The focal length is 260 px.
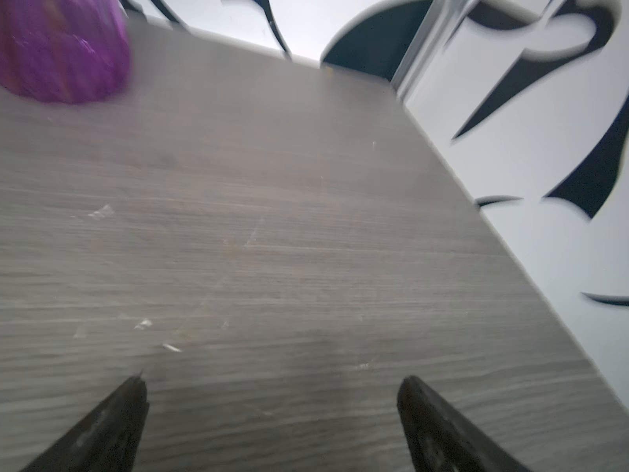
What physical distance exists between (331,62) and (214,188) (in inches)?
14.72

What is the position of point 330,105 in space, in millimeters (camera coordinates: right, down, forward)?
(17, -159, 352)

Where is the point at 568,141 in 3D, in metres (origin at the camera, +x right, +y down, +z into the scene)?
(0.250, -0.088, 0.306)

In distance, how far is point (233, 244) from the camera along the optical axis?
0.168 meters

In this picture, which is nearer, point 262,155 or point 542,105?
point 262,155

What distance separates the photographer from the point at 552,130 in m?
0.318

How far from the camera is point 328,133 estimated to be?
0.306 m

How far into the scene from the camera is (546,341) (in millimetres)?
227

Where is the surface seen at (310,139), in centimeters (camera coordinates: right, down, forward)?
(-0.6, -9.6, 28.4)

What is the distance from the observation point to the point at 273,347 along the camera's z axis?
13.9 cm

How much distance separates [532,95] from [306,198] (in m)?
0.297

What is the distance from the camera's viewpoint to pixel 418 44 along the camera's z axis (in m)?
0.465

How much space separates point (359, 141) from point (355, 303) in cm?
20.4

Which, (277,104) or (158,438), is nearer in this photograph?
(158,438)

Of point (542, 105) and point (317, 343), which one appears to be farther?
point (542, 105)

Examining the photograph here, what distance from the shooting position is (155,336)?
0.389 ft

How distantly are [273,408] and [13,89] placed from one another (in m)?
0.268

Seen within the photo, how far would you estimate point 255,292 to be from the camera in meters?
0.154

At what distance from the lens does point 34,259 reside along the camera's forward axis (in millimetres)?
116

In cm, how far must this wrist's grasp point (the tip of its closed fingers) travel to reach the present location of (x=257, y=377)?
4.0

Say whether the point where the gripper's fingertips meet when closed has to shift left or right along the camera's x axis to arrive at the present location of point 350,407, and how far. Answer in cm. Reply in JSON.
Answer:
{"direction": "right", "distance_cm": 3.2}

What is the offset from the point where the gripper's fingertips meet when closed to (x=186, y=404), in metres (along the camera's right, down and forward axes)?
(-0.042, 0.018, 0.016)

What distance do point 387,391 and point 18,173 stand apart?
0.250 meters

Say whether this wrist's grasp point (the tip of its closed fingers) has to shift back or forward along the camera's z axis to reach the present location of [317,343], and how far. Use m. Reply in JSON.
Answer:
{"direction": "forward", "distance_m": 0.058}

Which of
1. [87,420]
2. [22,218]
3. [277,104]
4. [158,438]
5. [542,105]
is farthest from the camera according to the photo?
[542,105]

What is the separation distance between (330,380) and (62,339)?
0.424ft

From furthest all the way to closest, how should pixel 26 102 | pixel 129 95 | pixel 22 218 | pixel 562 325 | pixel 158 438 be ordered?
pixel 562 325 → pixel 129 95 → pixel 26 102 → pixel 22 218 → pixel 158 438
